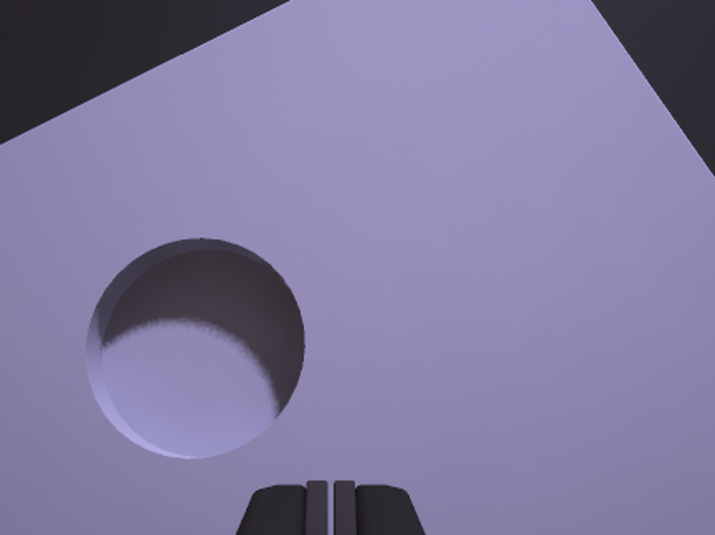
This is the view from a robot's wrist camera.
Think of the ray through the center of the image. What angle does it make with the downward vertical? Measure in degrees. 12°.
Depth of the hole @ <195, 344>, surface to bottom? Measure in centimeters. 0.9 cm.
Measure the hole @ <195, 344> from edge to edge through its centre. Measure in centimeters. 3.7 cm.
